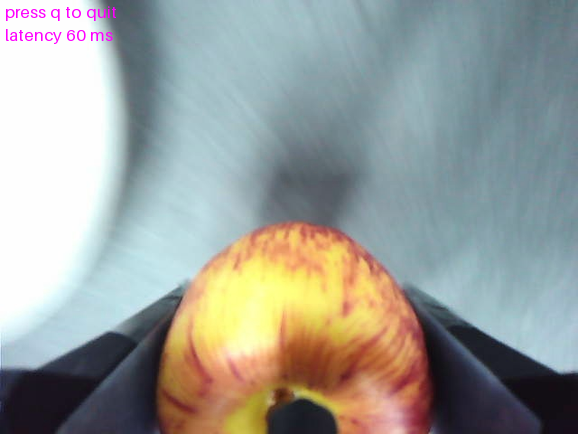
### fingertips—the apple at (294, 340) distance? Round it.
Approx. 5 centimetres

